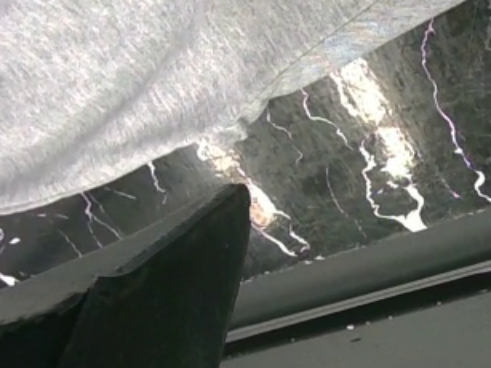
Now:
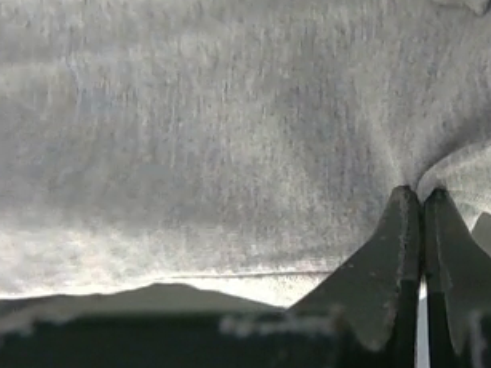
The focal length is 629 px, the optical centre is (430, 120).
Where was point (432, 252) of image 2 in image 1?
on the gripper
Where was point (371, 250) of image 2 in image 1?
on the gripper
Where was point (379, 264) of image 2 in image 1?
on the gripper
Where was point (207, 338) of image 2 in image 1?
on the gripper
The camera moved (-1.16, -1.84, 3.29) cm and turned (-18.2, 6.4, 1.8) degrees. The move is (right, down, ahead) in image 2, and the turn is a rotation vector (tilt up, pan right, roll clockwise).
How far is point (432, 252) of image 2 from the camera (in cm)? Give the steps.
Match in image 1: it moves with the camera, so can't triangulate
Depth by eye ≈ 10.2 cm
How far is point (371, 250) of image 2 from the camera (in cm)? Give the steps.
Match in image 1: it moves with the camera, so can't triangulate
Depth by eye ≈ 10.3 cm
